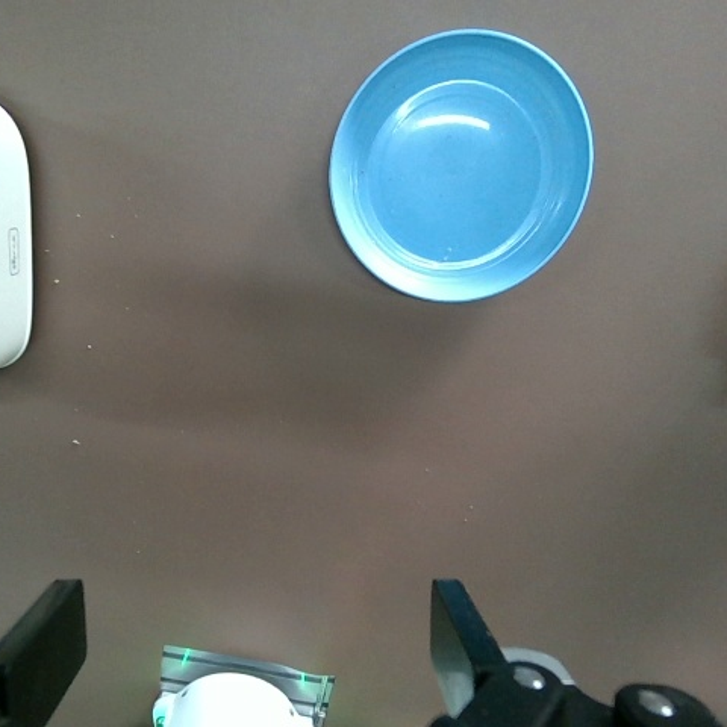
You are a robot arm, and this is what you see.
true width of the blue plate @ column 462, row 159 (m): 0.20
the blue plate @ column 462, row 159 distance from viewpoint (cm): 46
